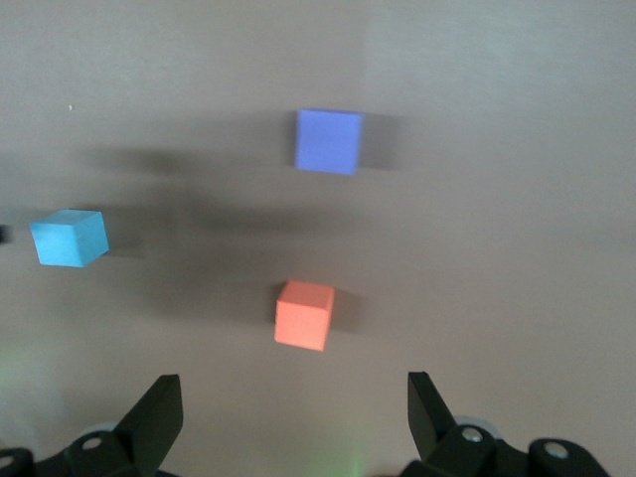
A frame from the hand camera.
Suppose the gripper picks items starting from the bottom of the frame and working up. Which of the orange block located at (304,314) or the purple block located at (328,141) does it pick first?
The orange block.

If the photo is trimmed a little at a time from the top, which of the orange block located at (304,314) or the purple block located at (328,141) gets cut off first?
The purple block.

